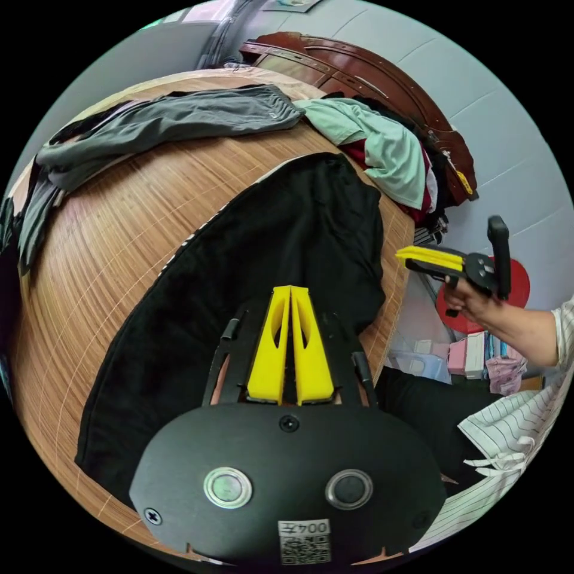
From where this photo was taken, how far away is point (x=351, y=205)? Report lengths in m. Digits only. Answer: 0.34
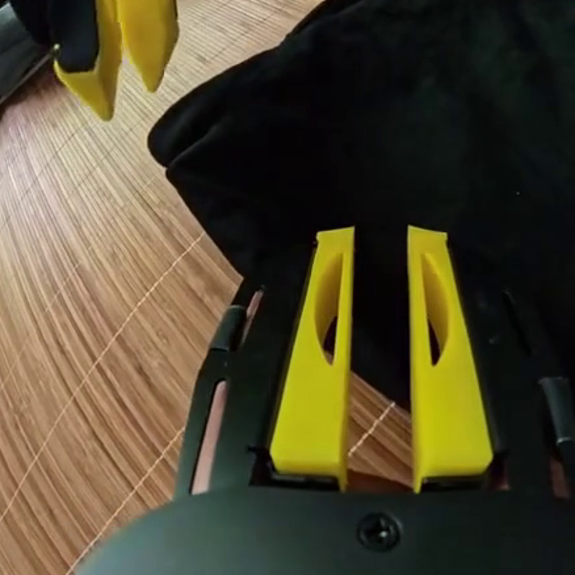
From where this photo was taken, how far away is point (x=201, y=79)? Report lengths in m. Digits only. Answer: 0.26
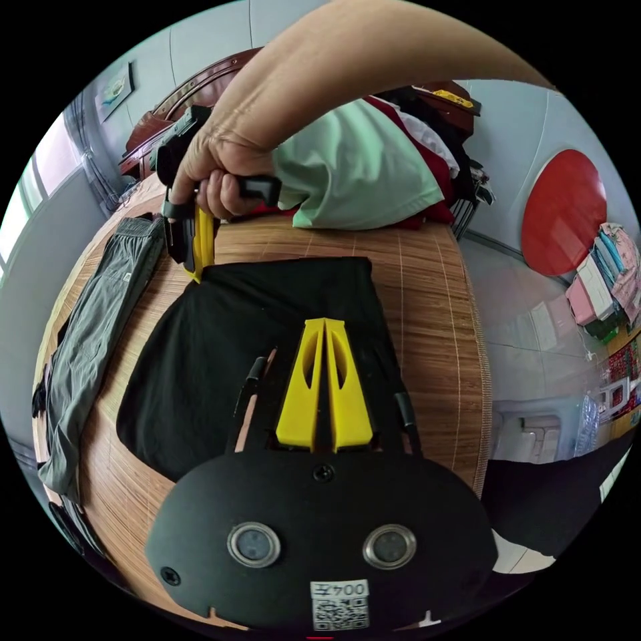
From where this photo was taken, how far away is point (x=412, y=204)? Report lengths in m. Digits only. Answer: 0.26
